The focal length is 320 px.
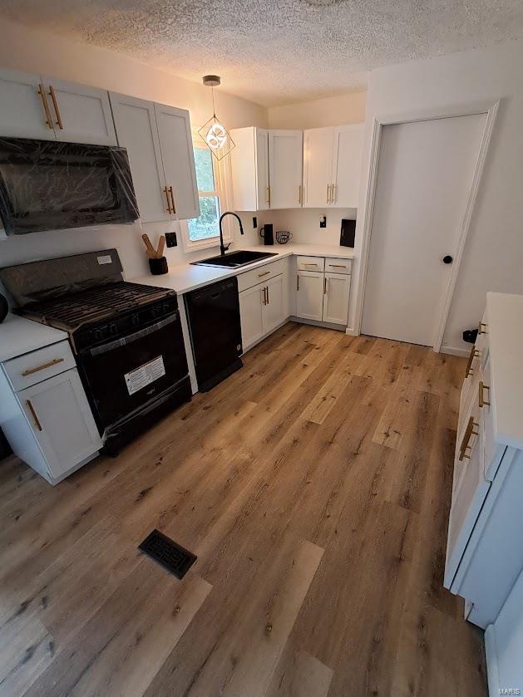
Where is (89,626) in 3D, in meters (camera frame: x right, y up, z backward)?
(-0.69, -1.12, -1.28)

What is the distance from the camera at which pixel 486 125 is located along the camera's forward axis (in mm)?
2490

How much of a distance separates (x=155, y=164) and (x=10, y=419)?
77.3 inches

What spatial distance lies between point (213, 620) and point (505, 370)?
1502mm

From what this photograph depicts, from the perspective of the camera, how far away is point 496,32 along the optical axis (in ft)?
6.92

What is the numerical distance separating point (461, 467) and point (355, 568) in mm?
718

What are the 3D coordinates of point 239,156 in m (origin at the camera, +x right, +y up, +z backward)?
(-0.23, 2.06, -3.43)

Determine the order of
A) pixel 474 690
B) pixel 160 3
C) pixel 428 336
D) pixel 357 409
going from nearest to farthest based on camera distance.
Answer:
pixel 474 690 < pixel 160 3 < pixel 357 409 < pixel 428 336

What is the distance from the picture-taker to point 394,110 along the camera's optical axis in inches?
108

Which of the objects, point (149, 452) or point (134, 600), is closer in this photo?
point (134, 600)

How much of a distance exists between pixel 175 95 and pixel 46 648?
3.67 meters

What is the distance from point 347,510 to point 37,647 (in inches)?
56.8

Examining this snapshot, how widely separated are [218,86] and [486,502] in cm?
379

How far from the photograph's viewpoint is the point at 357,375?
2.94 metres

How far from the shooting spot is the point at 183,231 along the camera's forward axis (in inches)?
122

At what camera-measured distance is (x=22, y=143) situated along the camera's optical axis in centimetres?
167

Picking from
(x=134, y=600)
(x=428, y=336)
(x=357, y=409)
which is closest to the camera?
(x=134, y=600)

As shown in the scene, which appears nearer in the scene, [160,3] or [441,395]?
[160,3]

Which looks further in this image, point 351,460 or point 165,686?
point 351,460

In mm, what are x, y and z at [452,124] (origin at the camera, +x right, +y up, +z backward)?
(1583, 1858, -2641)

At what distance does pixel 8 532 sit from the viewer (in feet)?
5.43

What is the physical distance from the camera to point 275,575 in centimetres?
143

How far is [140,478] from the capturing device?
1953mm
